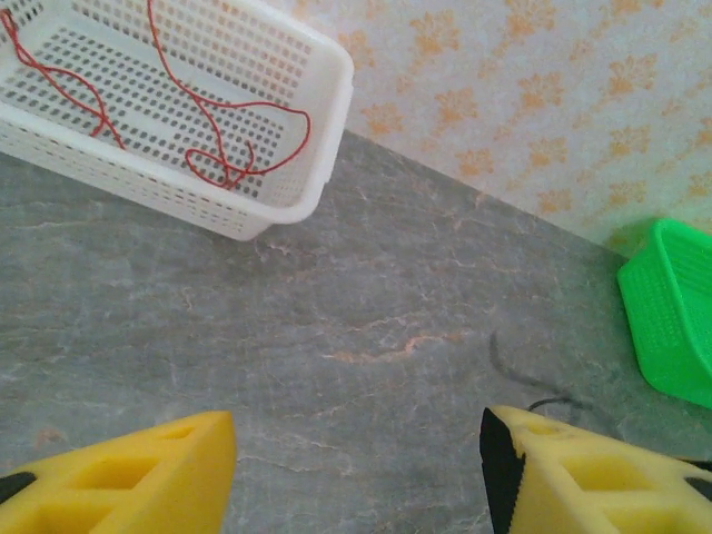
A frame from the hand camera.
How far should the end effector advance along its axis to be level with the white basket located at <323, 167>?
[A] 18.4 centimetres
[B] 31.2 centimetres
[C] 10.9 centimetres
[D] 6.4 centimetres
B
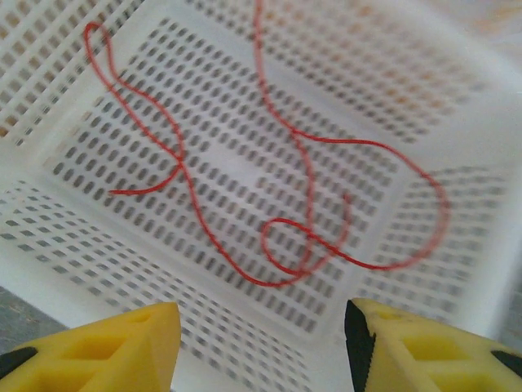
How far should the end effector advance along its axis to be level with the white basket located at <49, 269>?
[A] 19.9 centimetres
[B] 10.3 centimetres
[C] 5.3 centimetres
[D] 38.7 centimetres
C
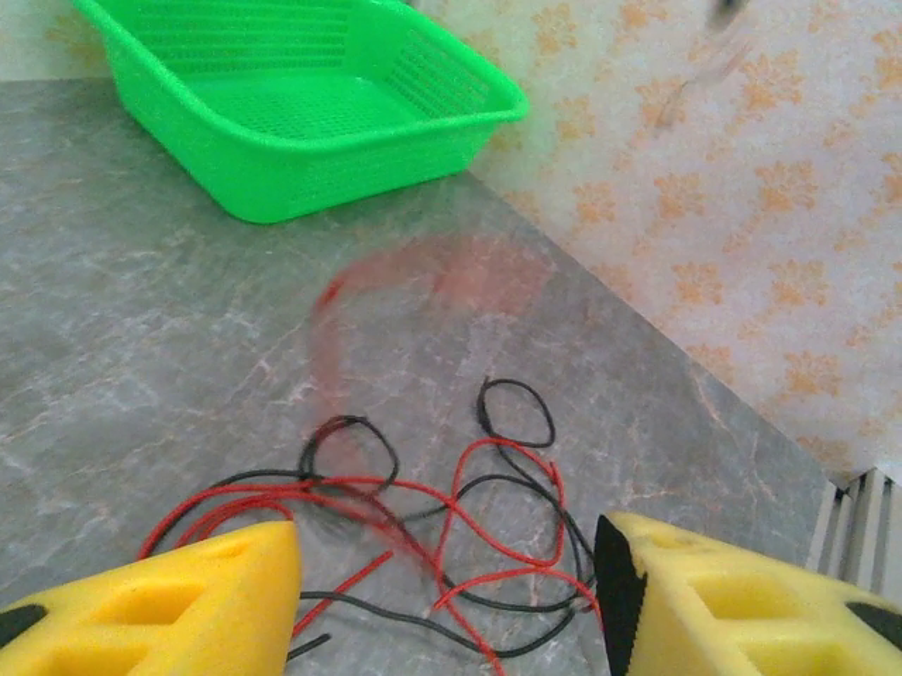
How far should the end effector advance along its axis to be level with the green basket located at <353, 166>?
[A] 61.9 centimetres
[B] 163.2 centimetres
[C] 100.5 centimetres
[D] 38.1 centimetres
D
